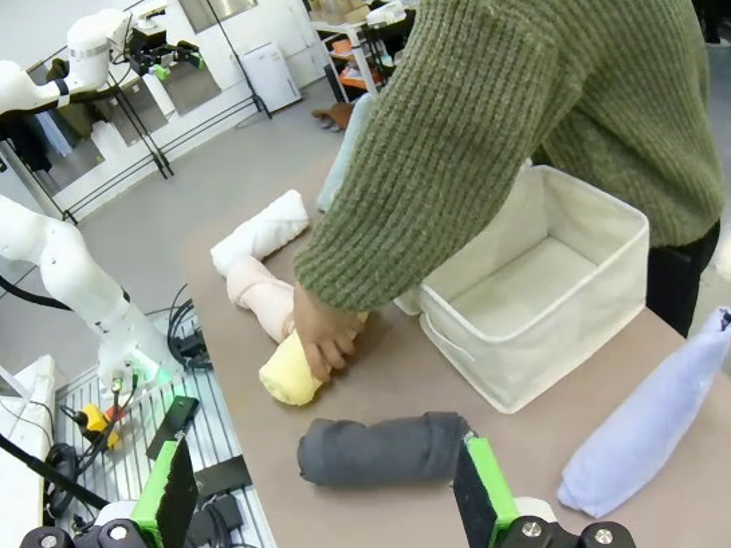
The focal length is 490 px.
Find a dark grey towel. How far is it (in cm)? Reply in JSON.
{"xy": [404, 450], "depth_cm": 51.2}
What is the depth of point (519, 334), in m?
0.479
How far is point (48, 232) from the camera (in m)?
0.872
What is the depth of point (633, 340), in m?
0.555
